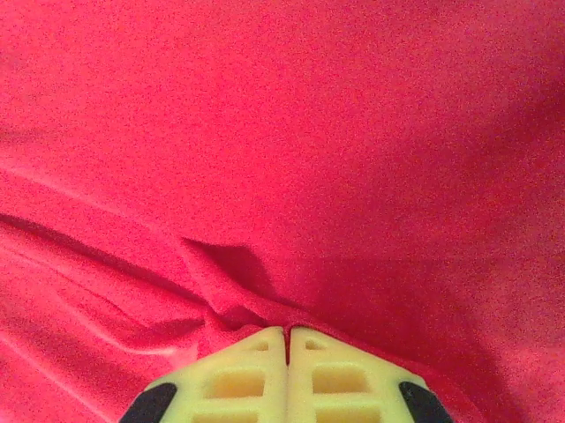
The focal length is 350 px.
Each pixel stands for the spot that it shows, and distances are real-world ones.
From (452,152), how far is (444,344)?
0.061 meters

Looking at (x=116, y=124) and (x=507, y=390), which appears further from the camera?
(x=116, y=124)

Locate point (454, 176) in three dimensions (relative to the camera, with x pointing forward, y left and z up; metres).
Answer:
(0.103, -0.051, 0.011)

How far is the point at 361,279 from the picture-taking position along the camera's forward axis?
11.6cm

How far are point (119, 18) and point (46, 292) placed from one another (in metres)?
0.119

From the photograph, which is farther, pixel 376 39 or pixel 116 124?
pixel 116 124

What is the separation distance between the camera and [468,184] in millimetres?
102

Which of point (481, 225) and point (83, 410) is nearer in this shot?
point (481, 225)

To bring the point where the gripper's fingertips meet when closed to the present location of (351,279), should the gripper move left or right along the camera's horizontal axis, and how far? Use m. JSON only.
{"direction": "right", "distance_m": 0.023}

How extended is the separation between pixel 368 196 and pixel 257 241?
0.135ft

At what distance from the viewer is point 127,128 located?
129mm

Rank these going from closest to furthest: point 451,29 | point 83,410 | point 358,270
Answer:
point 451,29 < point 358,270 < point 83,410

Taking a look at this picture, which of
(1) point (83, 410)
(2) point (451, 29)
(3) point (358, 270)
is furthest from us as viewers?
(1) point (83, 410)

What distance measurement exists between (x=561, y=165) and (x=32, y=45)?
0.185m

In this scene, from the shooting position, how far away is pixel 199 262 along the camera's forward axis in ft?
0.411

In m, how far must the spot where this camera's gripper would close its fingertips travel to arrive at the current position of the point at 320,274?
0.032

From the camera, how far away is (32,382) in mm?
171

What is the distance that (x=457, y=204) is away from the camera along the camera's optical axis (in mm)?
103

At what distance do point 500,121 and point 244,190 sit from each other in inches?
3.18

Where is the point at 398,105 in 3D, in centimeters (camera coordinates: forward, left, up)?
(10.2, -3.4, 3.2)

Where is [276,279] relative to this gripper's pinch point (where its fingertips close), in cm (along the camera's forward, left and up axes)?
(2.9, 0.3, 1.3)

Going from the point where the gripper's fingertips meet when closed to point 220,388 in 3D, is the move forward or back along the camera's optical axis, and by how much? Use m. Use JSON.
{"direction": "back", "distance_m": 0.022}

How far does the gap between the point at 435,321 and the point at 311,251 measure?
0.046 meters

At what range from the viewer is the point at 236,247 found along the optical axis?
4.91 inches

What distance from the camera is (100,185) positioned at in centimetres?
13.2

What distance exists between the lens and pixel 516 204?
9.8 cm

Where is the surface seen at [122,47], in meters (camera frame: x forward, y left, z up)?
(0.123, 0.058, 0.060)
